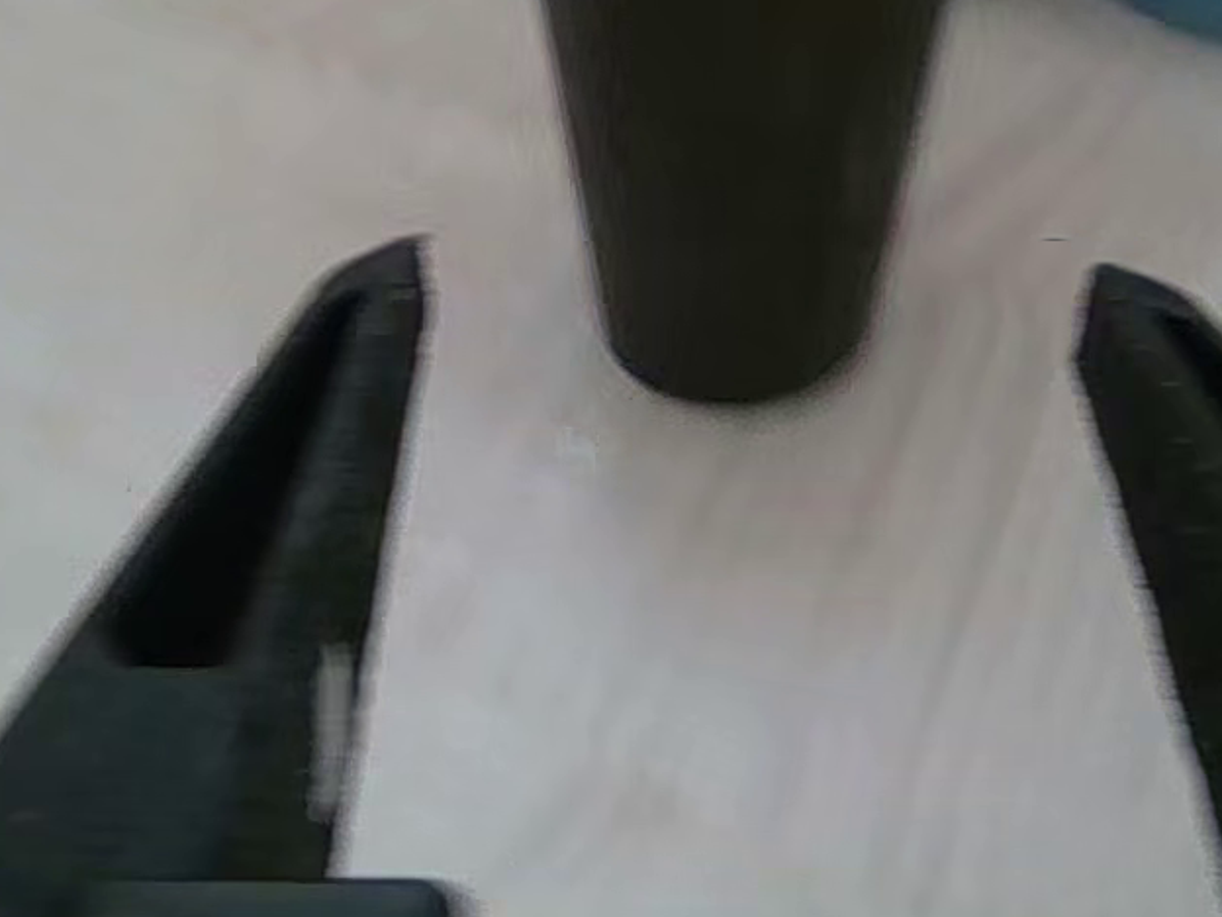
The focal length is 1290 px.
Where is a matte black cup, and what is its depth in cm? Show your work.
Pixel: (741, 120)
Edges: (563, 100), (935, 33)
Size in pixels = sqrt((935 - 563)**2 + (100 - 33)**2) = 378 px
True size ~ 7.0 cm
Depth = focal length * true size / size in pixels = 1290 * 7.0 / 378 = 23.9 cm
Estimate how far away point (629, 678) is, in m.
0.253
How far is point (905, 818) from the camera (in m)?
0.230
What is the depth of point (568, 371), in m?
0.313
